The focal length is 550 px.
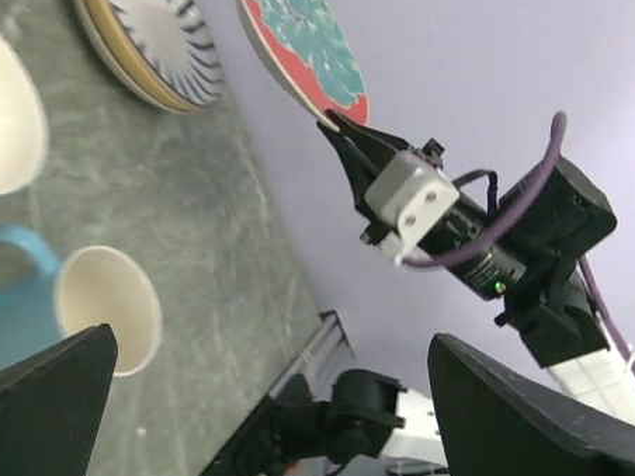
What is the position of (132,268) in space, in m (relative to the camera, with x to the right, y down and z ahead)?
(-0.122, 0.020, 0.358)

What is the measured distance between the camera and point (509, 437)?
0.299 feet

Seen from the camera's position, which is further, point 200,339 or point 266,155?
point 266,155

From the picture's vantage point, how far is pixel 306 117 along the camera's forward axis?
2.726ft

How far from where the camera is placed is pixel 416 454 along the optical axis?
1.863 ft

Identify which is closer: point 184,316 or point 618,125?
point 184,316

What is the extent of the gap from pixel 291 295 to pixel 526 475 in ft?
2.322

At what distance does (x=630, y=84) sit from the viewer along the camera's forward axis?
0.702 metres

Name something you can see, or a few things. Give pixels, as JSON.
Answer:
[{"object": "mug", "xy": [68, 308]}]

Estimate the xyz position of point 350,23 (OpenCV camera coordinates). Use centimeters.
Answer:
(4.5, -29.6, 78.2)

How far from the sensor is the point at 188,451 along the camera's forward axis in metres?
0.497

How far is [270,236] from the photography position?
30.76 inches

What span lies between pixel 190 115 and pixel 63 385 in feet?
1.985

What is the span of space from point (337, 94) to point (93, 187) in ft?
0.806

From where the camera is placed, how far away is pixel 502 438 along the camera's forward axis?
0.310ft

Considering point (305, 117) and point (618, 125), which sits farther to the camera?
point (305, 117)

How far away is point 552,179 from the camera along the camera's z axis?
401 millimetres

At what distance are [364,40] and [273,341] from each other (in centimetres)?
43.2
